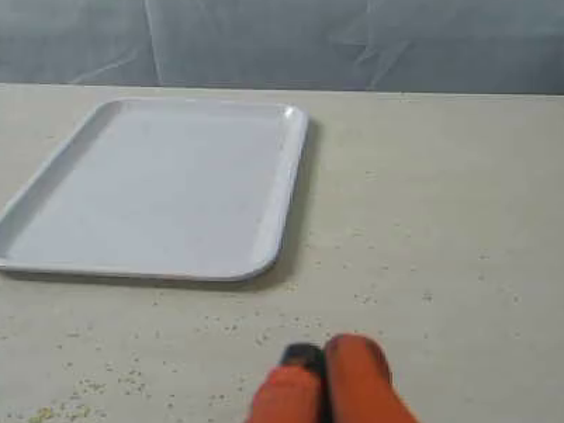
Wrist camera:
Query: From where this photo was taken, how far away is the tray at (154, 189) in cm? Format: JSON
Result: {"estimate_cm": 52.7}
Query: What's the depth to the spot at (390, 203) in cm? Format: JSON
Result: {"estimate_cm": 50.5}
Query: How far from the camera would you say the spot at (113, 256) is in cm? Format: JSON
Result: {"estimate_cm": 45.6}
